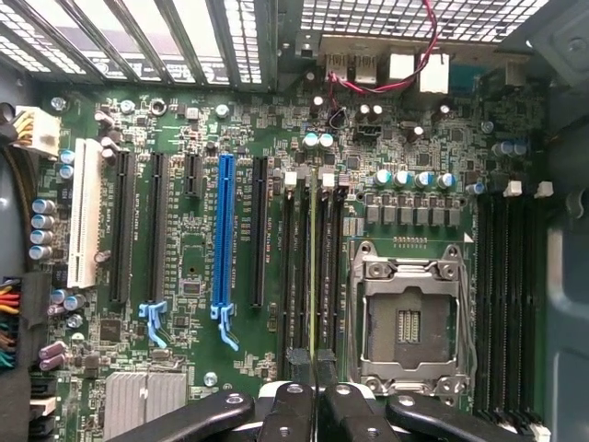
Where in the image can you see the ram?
[314, 266]

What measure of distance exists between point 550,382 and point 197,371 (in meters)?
0.223

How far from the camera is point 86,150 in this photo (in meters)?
0.208

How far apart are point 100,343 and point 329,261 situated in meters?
0.148

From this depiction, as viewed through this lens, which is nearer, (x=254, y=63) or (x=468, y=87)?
(x=254, y=63)

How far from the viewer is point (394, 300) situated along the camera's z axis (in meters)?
0.226

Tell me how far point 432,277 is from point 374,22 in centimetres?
14.9

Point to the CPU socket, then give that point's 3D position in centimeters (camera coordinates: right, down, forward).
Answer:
[407,318], at (7.1, 5.8, 22.7)

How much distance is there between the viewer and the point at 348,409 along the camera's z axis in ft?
0.293

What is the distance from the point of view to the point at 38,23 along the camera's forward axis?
0.163 metres

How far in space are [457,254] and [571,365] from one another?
91 mm

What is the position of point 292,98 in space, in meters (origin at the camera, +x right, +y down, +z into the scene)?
(-0.001, -0.081, 0.231)

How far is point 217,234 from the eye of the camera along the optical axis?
8.57 inches

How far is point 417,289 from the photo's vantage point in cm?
22.6

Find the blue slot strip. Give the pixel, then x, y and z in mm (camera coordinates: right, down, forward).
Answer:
(222,230), at (-43, 3, 218)

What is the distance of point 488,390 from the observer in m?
0.227

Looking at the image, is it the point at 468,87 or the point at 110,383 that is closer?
the point at 110,383

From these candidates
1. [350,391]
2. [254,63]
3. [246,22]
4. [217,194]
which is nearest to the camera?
[350,391]

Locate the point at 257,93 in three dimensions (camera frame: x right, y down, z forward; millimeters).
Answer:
(-23, -84, 230)

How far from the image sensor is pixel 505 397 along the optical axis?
22.7 centimetres
